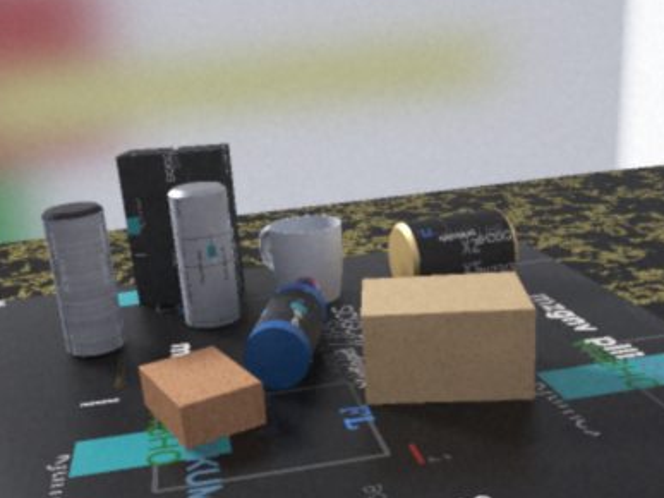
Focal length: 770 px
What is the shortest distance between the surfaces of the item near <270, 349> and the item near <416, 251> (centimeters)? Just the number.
9.0
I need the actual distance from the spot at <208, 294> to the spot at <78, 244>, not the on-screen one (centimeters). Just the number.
12.9
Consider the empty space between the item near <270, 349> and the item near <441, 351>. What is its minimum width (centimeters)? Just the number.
3.9
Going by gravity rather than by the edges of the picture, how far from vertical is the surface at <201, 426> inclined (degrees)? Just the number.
0
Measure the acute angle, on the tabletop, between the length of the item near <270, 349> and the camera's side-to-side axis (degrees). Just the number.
83
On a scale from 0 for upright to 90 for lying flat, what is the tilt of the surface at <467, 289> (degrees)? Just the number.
90
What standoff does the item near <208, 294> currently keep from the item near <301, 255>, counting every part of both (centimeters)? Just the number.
4.8
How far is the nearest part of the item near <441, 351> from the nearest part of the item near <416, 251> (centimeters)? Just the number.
12.2
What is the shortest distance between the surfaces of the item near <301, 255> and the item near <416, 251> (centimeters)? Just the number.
4.9
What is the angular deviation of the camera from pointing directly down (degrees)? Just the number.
74
